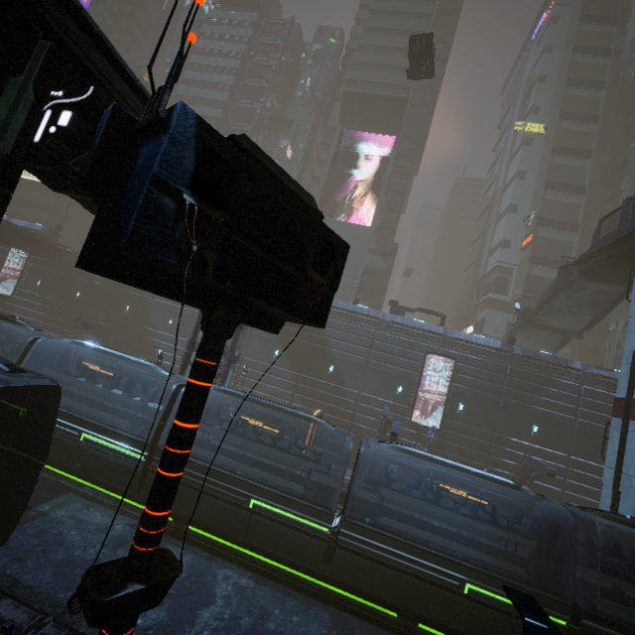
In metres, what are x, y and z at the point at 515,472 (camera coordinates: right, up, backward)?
(16.71, -13.11, -26.80)

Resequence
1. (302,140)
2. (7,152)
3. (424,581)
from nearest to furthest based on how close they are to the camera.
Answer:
1. (7,152)
2. (424,581)
3. (302,140)

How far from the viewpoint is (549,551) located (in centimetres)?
1222

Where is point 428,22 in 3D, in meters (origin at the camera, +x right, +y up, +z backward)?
(16.15, 43.09, -46.34)

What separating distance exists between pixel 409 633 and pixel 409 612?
0.63 m

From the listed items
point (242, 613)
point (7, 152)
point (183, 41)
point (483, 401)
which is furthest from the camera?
point (483, 401)

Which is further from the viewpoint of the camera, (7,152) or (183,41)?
(7,152)

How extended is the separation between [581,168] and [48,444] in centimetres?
6609

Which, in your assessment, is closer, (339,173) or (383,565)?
(383,565)

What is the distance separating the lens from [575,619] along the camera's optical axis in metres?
10.8

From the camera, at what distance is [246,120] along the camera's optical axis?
53750 millimetres

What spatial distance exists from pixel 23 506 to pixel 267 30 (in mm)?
71089

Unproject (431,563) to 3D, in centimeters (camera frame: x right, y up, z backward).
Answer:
(411, -889, -1150)

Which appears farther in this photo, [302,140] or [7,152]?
[302,140]

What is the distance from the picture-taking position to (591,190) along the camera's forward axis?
49.3m

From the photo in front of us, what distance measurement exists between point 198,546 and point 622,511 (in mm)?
19248

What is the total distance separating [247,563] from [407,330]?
22958 millimetres

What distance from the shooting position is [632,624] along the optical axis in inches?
437

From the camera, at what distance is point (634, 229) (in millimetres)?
19953

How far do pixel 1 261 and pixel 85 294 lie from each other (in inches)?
499

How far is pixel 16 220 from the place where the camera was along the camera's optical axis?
4019 centimetres

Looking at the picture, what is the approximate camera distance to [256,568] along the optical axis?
42.4 feet

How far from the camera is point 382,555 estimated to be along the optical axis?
38.5 feet
